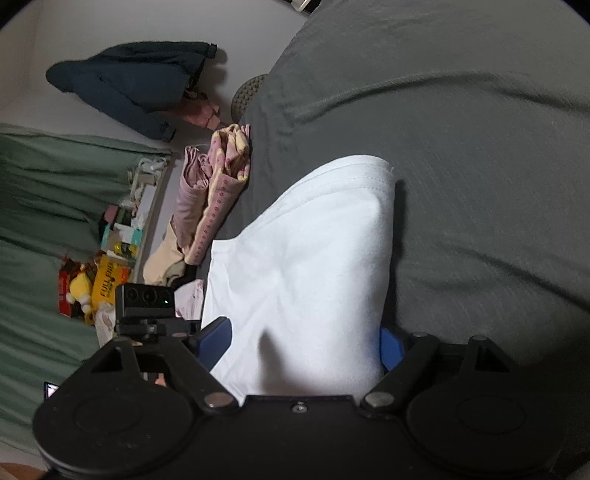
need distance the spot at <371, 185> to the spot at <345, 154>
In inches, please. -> ~3.1 in
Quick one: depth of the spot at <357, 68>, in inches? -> ~7.8 in
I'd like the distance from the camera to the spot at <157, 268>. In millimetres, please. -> ~618 mm
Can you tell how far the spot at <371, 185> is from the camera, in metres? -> ~0.121 m
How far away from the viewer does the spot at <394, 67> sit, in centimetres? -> ~15.9 cm
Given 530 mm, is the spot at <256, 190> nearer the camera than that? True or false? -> true
